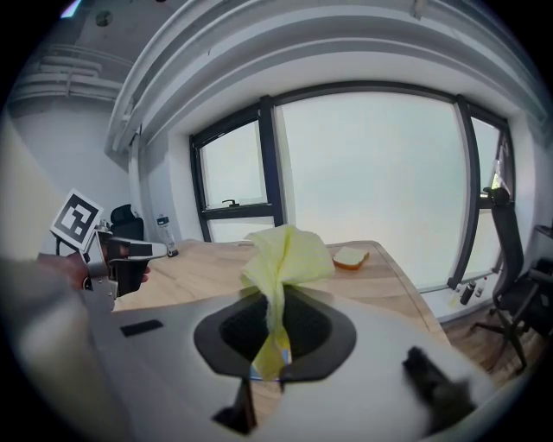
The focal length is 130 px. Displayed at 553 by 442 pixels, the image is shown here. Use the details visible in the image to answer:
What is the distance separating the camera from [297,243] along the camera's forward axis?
11.3cm

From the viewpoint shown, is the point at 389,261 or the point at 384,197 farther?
the point at 384,197

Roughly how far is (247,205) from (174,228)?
2.589 feet

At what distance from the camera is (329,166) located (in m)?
0.852

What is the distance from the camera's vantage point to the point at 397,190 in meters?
0.710

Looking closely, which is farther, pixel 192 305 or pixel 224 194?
pixel 224 194

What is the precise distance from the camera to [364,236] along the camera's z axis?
2.847ft

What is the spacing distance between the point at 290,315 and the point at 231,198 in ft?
4.149

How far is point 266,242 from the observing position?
0.109 meters

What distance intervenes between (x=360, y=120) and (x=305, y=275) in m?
1.100

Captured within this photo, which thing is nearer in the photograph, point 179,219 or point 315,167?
point 315,167

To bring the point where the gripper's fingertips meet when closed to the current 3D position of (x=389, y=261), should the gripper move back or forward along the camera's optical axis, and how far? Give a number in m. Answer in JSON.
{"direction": "forward", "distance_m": 0.268}

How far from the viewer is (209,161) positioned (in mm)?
1208

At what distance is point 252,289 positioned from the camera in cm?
8.8

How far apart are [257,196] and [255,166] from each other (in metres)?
0.261

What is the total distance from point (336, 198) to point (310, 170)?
0.276m

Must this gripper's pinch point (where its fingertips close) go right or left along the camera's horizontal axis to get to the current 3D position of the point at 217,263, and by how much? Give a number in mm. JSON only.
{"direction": "left", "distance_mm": 274}

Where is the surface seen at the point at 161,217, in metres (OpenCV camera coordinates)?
(-0.678, -0.015, 0.598)

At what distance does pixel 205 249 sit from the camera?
0.739 metres

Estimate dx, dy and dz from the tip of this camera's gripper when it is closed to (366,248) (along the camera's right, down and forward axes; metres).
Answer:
(0.391, 0.069, 0.398)

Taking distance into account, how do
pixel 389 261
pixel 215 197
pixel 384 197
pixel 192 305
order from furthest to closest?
pixel 215 197, pixel 384 197, pixel 389 261, pixel 192 305

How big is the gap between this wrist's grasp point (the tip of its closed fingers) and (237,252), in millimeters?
590

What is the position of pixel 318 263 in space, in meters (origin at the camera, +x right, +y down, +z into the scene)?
(0.034, 0.037, 0.107)

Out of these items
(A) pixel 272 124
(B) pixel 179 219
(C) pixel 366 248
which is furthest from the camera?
(B) pixel 179 219

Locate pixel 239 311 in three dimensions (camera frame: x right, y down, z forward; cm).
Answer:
(-2.2, 5.1, 6.3)

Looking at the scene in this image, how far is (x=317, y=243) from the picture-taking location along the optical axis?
0.379 ft

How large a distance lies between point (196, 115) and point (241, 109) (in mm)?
393
